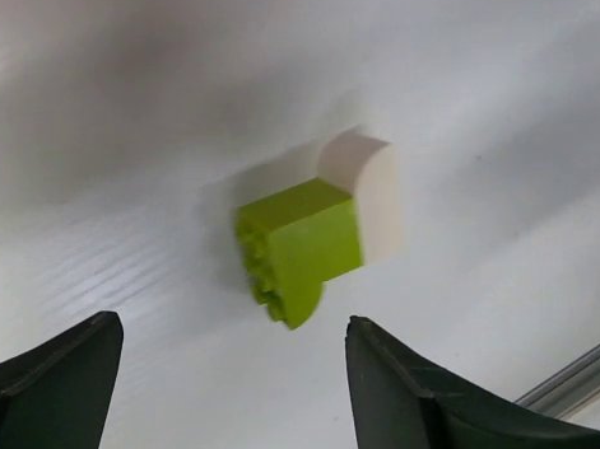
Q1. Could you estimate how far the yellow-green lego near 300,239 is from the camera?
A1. About 19.3 cm

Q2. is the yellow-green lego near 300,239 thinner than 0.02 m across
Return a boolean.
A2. False

